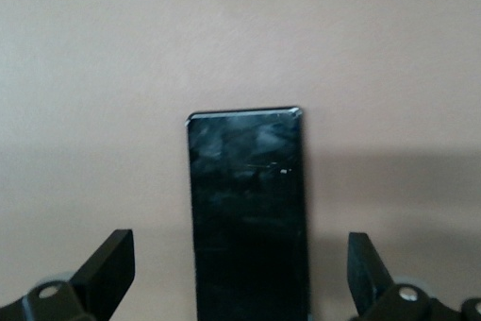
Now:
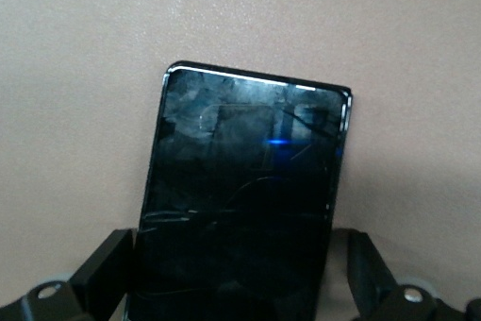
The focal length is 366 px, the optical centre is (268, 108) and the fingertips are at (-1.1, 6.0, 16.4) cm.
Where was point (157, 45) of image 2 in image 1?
[176, 105]
